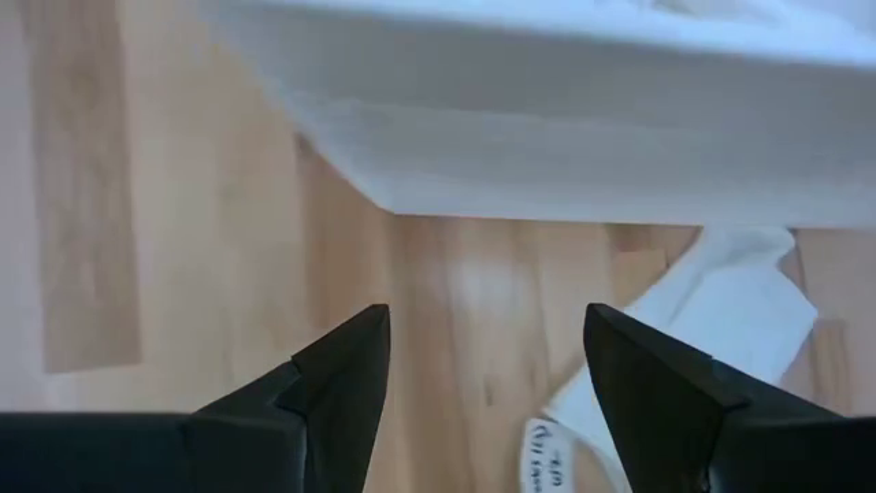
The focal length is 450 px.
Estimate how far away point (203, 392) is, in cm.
23.3
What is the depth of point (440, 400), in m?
0.247
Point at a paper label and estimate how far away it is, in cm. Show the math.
Pixel: (545, 453)
Endpoints: (520, 456), (572, 456)
Apparent span = 572 − 520 = 52 px
True span ≈ 2.9 cm
Depth = focal length × true span ÷ apparent span = 450 × 2.9 ÷ 52 = 25.1 cm
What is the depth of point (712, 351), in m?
0.266
